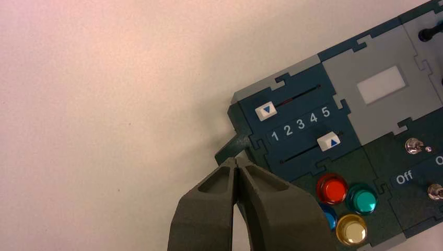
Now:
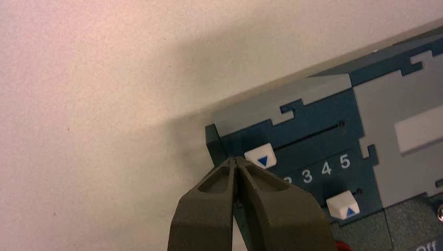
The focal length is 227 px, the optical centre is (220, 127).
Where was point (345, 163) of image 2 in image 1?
[326, 113]
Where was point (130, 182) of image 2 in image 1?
[174, 160]
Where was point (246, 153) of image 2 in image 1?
[256, 109]
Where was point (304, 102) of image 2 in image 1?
[290, 74]
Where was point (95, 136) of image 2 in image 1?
[149, 127]
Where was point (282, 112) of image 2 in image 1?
[277, 82]
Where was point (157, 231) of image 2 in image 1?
hidden
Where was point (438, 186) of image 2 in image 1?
[400, 126]
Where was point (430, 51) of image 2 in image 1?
[369, 35]
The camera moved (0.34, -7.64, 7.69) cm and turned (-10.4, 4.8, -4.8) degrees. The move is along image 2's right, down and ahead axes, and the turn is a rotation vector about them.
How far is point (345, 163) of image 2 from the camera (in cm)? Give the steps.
Same point in image 1: (326, 113)
Lens distortion: small
With the camera's turn undone = (326, 113) rotated by (10.4, -4.8, 4.8) degrees = (308, 80)
Disparity in y = 80 − 163 = -83 px
Pixels from centre = 80 − 127 = -47 px
Depth = (focal length × move down − pixels from centre × move ahead) / disparity = (227 × (-7.64) − (-47) × 7.69) / (-83) = (-1734.28 − (-361.43)) / (-83) = -1372.85 / (-83) = 16.5 cm
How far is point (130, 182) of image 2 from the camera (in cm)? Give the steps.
Same point in image 1: (174, 160)
Lens distortion: small
With the camera's turn undone = (174, 160) rotated by (10.4, -4.8, 4.8) degrees = (153, 114)
Disparity in y = 114 − 182 = -68 px
Pixels from centre = 114 − 127 = -13 px
Depth = (focal length × move down − pixels from centre × move ahead) / disparity = (227 × (-7.64) − (-13) × 7.69) / (-68) = (-1734.28 − (-99.97)) / (-68) = -1634.31 / (-68) = 24.0 cm
